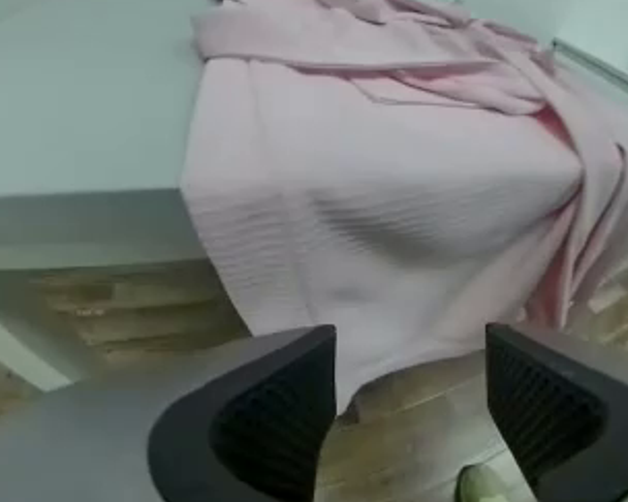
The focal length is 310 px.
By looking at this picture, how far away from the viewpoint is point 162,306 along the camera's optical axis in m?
0.803

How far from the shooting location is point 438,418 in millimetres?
730

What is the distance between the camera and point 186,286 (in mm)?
841

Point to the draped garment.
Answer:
[366,174]

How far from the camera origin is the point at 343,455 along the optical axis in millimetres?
686

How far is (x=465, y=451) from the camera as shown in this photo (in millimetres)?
682

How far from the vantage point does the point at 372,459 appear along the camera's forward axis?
681 mm

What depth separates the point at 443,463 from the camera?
26.36 inches

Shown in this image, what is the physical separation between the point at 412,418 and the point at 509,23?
142.7 cm

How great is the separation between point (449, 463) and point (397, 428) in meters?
0.156

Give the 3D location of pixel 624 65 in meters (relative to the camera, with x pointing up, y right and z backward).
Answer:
(1.034, 1.760, -0.992)

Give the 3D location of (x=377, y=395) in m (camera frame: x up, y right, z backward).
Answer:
(-0.366, 0.140, -0.765)

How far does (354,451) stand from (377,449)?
2.07 inches

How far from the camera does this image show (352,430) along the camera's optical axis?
2.356 ft
